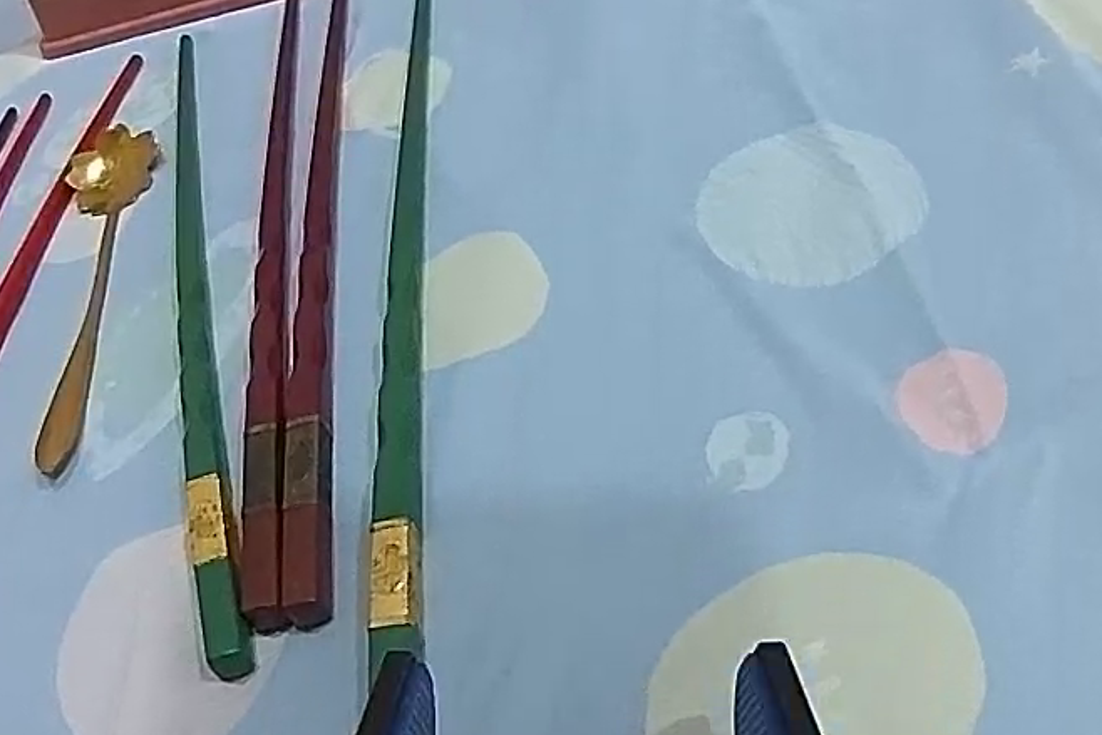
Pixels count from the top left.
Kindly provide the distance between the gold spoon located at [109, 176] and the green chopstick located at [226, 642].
15.9cm

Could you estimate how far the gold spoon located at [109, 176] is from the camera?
25.6cm

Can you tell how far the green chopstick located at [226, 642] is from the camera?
15.8cm

